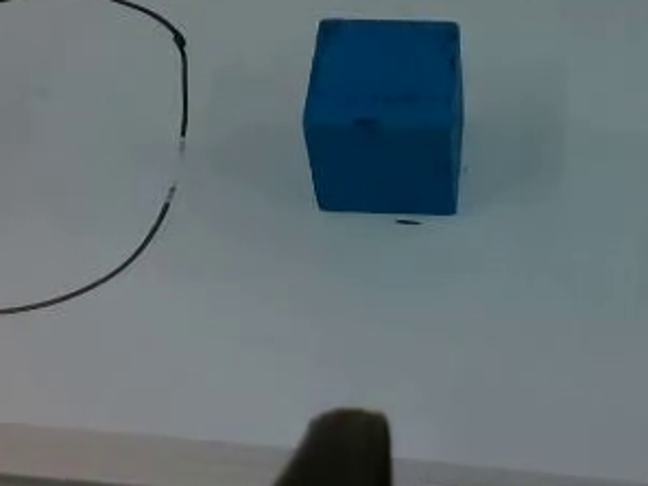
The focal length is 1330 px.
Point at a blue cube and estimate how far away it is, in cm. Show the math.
Pixel: (385, 107)
Edges: (382, 20), (382, 212)
Size in pixels = 212 - 20 = 192 px
Real size ≈ 6.6 cm
Distance from the camera = focal length * real size / size in pixels = 1330 * 6.6 / 192 = 45.7 cm
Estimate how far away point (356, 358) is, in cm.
42.7
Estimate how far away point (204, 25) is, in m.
0.531
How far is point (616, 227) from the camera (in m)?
0.454
